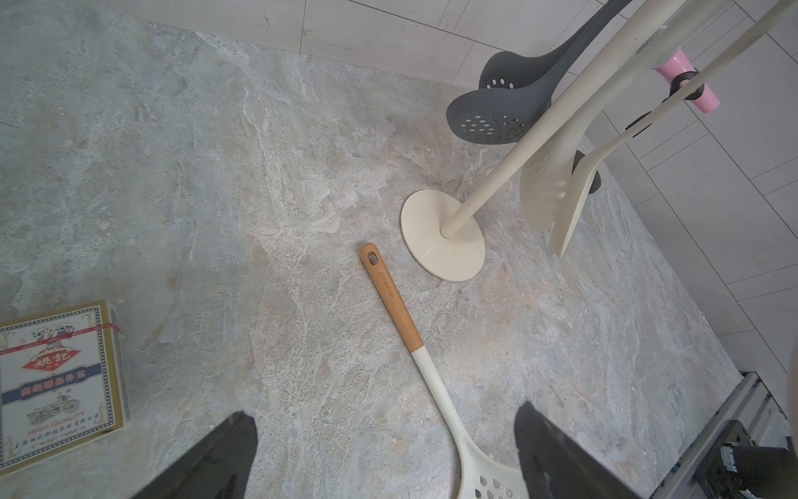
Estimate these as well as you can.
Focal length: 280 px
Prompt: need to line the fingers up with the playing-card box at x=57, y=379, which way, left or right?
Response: left

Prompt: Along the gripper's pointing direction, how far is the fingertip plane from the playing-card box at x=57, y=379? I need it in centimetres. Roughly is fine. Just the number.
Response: 7

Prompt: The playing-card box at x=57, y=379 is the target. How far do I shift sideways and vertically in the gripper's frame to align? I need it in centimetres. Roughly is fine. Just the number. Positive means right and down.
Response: -22, 6

